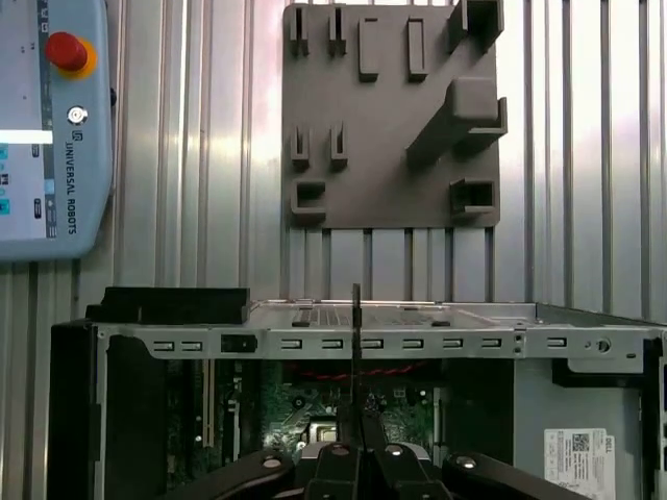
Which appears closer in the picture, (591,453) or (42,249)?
(591,453)

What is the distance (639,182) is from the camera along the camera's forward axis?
1.328 ft

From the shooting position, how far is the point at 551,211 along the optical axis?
402 mm

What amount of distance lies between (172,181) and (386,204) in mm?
205

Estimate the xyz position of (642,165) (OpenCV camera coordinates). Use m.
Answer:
(0.308, -0.090, 0.405)

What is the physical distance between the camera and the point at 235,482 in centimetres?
9.8

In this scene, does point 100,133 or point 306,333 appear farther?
point 100,133

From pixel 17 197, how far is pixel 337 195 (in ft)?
0.929

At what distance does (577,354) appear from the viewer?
22.9 cm

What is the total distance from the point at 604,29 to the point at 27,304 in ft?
2.047

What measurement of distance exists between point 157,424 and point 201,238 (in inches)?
6.62

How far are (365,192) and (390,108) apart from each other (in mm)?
84

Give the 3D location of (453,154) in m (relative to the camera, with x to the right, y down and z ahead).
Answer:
(0.117, -0.097, 0.397)

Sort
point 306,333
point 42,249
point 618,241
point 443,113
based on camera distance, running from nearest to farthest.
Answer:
point 306,333
point 443,113
point 42,249
point 618,241

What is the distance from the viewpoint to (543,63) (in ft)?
1.334

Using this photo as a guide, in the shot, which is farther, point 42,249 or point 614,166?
point 614,166

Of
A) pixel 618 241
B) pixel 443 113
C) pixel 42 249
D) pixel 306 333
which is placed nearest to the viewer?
pixel 306 333

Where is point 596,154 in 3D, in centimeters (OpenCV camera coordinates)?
(26.2, -10.0, 40.5)

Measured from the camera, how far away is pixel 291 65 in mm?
394

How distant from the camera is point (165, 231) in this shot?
15.40 inches

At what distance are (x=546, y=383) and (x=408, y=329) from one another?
93 mm

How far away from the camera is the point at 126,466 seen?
266mm

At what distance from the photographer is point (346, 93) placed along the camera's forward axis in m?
0.394
